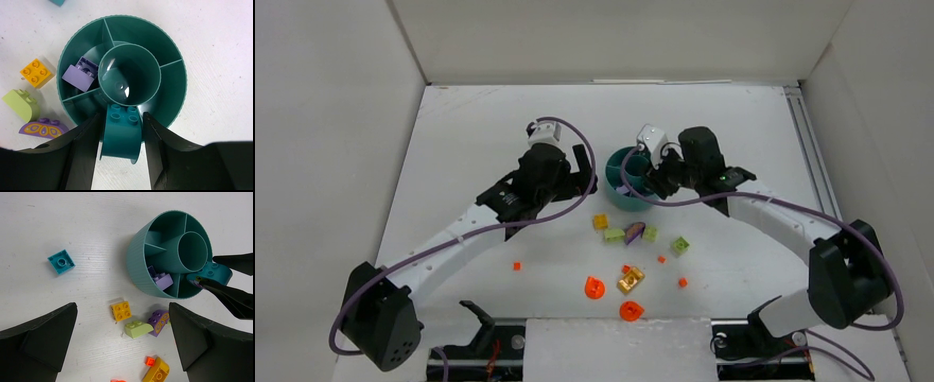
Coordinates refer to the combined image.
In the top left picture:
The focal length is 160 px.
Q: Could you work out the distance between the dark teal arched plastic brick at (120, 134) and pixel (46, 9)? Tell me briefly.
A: Looks like 253 mm.
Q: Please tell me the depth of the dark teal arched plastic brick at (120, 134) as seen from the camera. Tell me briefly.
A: The depth is 128 mm.
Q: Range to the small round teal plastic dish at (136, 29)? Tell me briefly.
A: Estimated at 200 mm.
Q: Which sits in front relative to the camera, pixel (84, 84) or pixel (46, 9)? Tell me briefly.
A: Pixel (84, 84), I think.
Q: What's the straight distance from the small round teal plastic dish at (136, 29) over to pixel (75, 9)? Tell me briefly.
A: It's about 134 mm.
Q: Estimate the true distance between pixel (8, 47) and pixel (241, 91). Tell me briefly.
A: About 430 mm apart.
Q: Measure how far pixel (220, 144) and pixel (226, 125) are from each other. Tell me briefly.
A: It comes to 323 mm.
